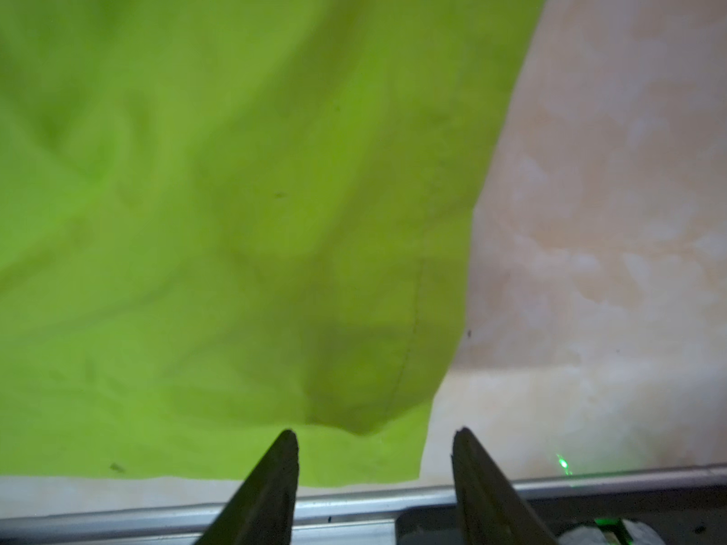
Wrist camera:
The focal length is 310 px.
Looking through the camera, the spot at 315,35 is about 71 mm away.
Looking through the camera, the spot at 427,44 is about 74 mm away.
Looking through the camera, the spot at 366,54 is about 74 mm away.
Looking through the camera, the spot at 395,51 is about 74 mm away.
